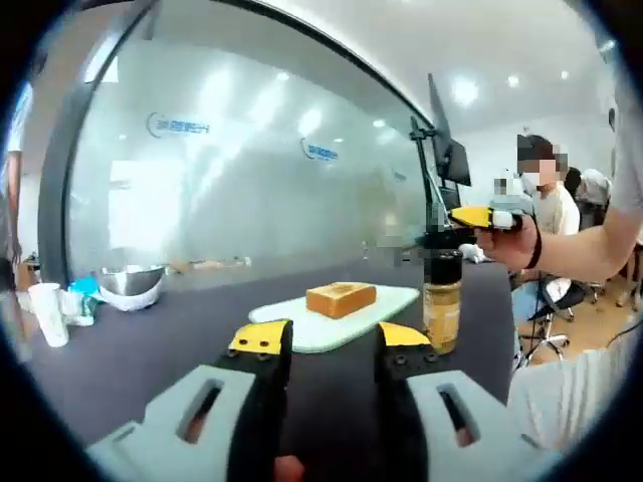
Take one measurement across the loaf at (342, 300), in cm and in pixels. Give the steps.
Real size ≈ 11.9 cm
Opposite edges: (306, 300), (375, 300)
Size in the image = 375 - 306 = 69 px
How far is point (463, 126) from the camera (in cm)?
244.5
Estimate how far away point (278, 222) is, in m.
0.802
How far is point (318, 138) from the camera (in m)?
0.977
